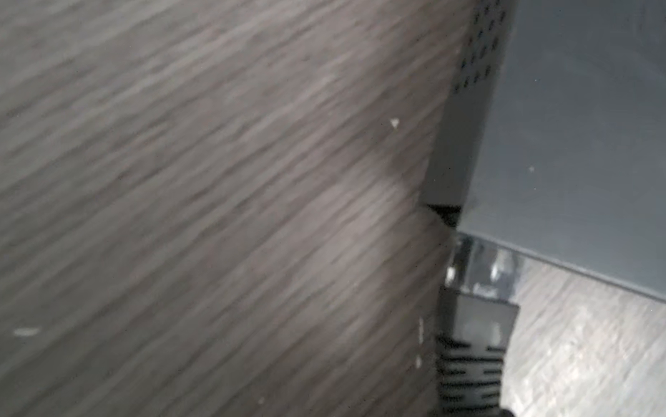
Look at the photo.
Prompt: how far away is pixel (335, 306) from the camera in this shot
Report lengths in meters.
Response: 0.097

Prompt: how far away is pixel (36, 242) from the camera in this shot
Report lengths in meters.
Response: 0.092

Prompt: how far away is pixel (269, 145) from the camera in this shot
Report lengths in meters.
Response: 0.095

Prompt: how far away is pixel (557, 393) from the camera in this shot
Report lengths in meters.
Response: 0.105

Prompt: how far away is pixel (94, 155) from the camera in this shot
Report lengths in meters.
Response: 0.092

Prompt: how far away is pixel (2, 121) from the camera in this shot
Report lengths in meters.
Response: 0.091

